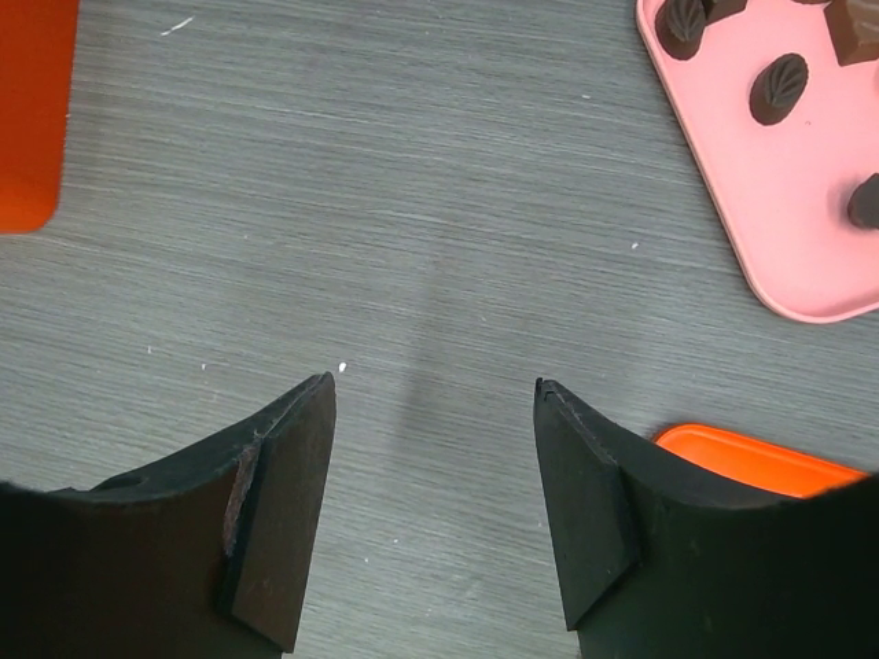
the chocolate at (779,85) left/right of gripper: right
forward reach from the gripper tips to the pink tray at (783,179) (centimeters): 16.5
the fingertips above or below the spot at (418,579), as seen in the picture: above
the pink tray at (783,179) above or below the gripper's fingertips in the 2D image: above
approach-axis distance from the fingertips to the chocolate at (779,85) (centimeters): 19.6
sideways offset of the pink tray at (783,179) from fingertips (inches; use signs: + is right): +7.4
